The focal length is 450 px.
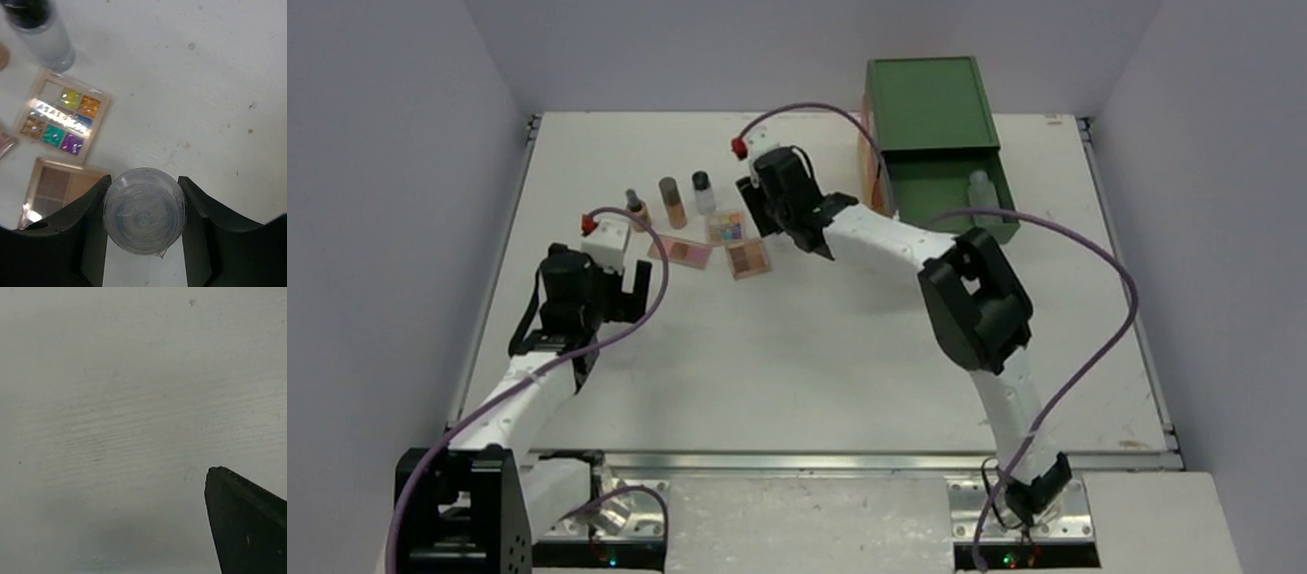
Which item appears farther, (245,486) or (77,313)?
(77,313)

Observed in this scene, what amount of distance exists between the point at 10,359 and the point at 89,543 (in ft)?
0.365

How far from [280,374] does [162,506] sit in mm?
89

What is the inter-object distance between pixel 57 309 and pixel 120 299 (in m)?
0.036

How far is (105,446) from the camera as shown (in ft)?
0.780

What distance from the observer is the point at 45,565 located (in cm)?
23.3

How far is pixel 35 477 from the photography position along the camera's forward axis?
239mm

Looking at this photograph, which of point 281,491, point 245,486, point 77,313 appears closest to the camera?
point 245,486

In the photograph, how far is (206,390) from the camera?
237 millimetres

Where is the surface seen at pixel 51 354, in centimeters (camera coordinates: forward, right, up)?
(24.7, -5.2, 4.2)

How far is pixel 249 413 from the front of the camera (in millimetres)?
233

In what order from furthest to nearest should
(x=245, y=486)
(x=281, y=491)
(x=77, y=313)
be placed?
(x=77, y=313) → (x=281, y=491) → (x=245, y=486)

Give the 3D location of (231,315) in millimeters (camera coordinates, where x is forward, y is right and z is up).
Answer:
(240, 45, 60)

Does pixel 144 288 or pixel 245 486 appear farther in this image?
pixel 144 288

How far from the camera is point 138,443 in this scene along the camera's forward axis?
0.236 meters

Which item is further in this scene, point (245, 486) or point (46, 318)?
point (46, 318)

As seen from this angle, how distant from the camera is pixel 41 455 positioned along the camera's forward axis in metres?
0.240

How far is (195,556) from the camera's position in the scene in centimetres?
22.7

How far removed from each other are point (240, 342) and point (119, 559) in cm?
12.7

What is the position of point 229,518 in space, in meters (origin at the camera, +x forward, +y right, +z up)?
(0.129, 0.024, -0.024)

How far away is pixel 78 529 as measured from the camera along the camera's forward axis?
0.766 feet

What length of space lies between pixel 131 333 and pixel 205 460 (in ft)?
0.255

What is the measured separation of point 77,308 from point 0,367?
0.180 ft
